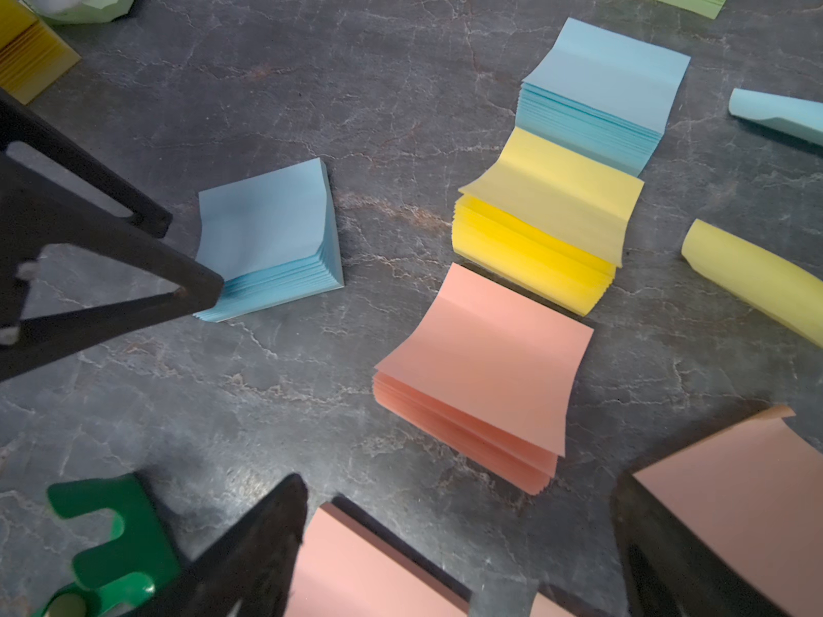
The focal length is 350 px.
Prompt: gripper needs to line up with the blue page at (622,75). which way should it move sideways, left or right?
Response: Right.

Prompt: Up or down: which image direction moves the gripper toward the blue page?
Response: Up.

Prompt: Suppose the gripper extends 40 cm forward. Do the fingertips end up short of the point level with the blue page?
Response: No.

